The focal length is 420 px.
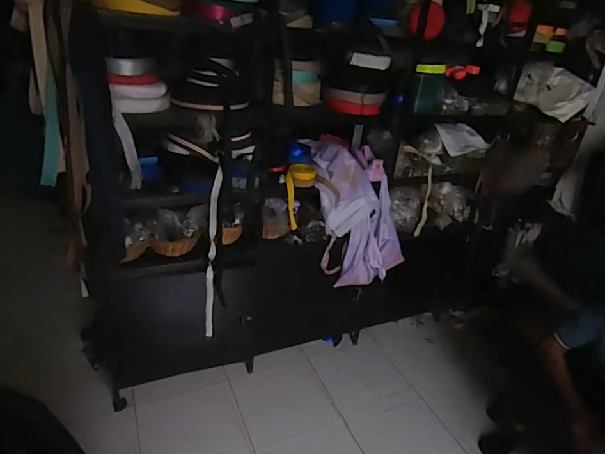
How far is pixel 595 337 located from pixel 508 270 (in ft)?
2.491

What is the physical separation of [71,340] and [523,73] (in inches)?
87.57

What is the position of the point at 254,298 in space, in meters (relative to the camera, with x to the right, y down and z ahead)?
(-0.196, 0.289, 1.687)

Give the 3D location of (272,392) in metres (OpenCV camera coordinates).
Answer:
(-0.127, 0.708, 1.774)

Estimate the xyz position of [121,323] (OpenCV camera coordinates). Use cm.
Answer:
(-72.4, 38.7, 166.0)

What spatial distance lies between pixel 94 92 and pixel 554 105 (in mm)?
1698

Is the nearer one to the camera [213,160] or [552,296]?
[213,160]

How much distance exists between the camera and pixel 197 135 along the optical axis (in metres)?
1.342

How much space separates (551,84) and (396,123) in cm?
75.4

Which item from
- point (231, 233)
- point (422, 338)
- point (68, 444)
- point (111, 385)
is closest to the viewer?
point (68, 444)

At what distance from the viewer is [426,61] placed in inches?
59.34

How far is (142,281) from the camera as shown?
1.525 m

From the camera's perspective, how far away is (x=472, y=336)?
2255 millimetres

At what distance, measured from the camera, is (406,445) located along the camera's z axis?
5.299 feet

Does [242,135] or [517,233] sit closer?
[242,135]

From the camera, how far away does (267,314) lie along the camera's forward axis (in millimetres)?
1754

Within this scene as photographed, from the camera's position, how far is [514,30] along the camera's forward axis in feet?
5.264

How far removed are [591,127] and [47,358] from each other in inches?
105.19

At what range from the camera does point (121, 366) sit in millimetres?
1723

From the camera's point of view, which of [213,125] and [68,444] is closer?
[68,444]

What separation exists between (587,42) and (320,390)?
1835 mm

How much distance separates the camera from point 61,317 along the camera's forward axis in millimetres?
1785

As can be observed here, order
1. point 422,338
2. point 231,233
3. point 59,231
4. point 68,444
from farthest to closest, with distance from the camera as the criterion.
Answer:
point 422,338 → point 231,233 → point 59,231 → point 68,444
